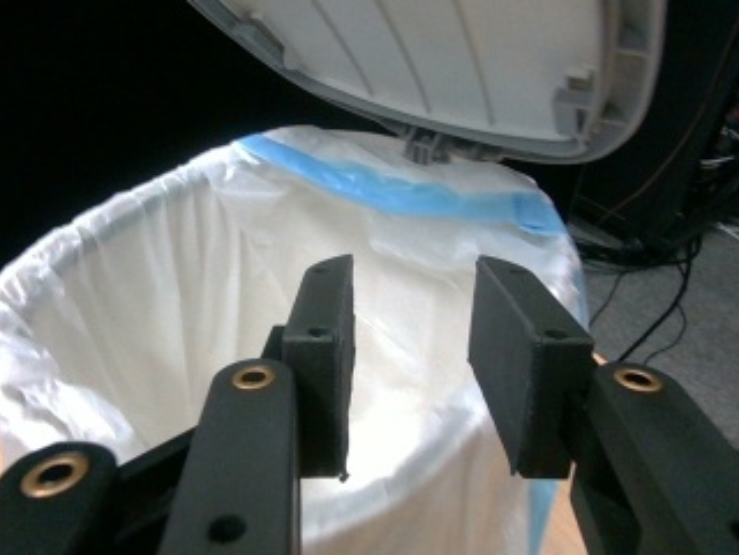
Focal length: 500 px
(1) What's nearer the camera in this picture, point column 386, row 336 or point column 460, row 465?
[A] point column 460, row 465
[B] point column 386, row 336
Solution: A
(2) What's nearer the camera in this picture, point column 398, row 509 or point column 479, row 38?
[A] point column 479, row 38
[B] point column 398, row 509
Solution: B
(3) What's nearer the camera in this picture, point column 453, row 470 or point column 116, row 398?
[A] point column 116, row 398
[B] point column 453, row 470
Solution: B
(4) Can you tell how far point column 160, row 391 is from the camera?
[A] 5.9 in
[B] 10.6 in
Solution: B
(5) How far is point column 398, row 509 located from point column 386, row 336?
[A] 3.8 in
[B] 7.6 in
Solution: B
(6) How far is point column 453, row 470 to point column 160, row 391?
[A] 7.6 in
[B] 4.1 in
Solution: A
